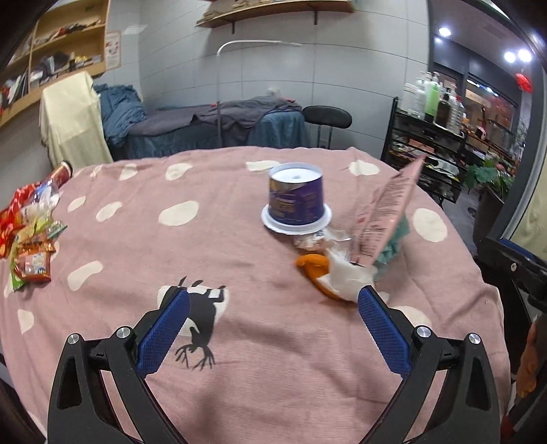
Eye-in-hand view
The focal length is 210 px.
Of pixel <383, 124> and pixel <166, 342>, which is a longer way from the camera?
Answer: Pixel <383, 124> lies farther out.
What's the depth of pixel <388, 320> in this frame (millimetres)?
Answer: Pixel <388, 320> sits about 76 millimeters away.
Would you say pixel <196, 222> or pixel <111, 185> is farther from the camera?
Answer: Pixel <111, 185> is more distant.
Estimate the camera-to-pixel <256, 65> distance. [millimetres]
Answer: I'd estimate 1220 millimeters.
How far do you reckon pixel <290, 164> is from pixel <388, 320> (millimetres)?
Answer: I'd say 230 millimeters.
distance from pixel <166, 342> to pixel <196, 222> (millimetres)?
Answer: Approximately 224 millimeters.
